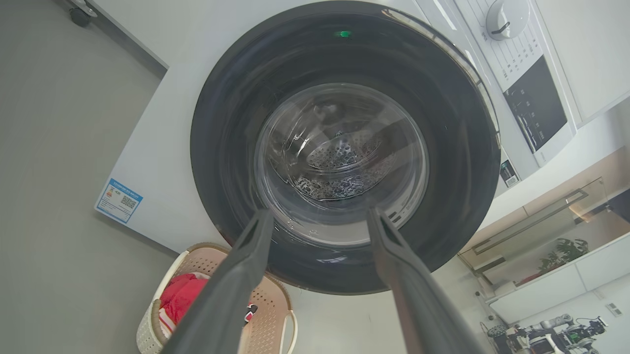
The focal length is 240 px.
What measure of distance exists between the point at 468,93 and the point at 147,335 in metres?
0.564

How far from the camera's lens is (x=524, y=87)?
32.8 centimetres

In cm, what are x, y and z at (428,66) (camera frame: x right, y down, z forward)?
(14.4, -13.6, 30.3)

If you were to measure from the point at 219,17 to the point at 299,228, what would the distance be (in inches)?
14.01

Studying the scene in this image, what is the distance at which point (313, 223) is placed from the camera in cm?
46.7

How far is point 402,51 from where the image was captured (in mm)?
297

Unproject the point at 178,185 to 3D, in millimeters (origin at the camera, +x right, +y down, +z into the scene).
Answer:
(-244, 23, 422)

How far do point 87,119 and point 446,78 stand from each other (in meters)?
0.811

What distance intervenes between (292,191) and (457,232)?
28.3cm

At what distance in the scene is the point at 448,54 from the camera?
0.288m

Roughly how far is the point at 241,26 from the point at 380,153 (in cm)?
28.1

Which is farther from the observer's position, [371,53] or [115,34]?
[115,34]

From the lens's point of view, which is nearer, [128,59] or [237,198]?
[237,198]

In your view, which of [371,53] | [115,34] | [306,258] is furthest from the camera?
[115,34]

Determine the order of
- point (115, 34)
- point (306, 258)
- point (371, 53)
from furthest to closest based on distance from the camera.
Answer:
point (115, 34) → point (306, 258) → point (371, 53)

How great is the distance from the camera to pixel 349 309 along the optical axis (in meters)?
0.881

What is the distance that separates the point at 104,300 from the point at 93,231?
13.8 cm

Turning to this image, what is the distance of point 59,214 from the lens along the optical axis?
42.5 cm

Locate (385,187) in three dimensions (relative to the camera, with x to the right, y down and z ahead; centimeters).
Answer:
(12.7, 2.8, 43.6)

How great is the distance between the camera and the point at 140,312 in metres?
0.426

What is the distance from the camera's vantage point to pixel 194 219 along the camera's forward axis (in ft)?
1.536

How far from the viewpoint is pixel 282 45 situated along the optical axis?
11.56 inches

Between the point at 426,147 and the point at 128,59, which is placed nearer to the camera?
the point at 426,147
